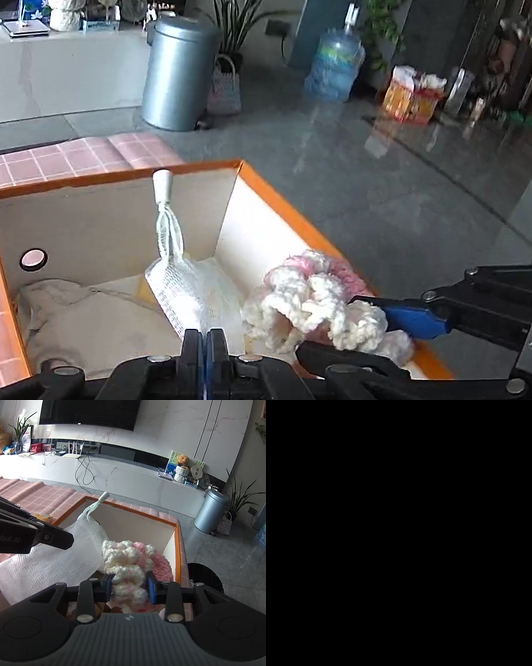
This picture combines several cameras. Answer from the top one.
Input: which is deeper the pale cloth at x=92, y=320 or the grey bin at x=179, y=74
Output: The grey bin
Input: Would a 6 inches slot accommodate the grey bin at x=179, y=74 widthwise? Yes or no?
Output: No
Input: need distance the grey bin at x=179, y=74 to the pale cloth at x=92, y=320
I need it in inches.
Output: About 51.4 inches
